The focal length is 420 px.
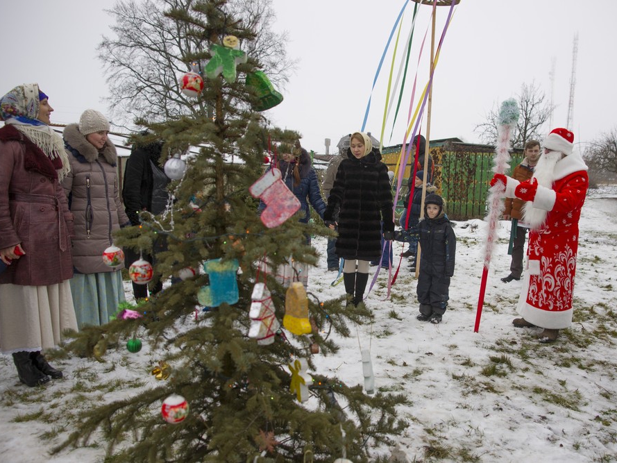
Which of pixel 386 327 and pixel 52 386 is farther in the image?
pixel 386 327

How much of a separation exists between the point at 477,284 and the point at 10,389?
18.6ft

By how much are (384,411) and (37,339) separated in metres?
2.54

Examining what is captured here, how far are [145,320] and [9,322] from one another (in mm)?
1892

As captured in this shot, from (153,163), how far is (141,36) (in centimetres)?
1695

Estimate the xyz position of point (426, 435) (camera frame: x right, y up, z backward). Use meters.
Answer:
(0.72, -1.25, -2.58)

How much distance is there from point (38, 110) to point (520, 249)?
20.0 ft

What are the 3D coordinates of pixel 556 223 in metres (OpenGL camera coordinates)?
(2.32, 0.08, -3.92)

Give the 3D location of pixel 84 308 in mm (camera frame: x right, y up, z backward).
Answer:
(-1868, -642, -3490)

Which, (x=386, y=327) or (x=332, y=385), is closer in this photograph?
(x=332, y=385)

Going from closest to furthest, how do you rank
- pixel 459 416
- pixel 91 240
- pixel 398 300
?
pixel 459 416 → pixel 91 240 → pixel 398 300

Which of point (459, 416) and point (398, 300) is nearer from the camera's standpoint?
point (459, 416)

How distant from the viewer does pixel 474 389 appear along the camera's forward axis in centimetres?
316

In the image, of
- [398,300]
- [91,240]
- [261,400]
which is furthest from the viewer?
[398,300]

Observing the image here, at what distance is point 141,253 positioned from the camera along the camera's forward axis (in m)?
1.85

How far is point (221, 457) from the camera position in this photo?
1470 mm

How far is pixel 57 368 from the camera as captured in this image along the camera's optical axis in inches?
136

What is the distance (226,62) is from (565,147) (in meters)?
3.40

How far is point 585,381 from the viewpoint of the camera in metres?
3.34

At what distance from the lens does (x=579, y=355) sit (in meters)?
3.80

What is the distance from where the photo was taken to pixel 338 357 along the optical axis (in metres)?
3.58

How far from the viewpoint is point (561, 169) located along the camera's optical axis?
3.83 metres

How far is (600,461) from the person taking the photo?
2.35m
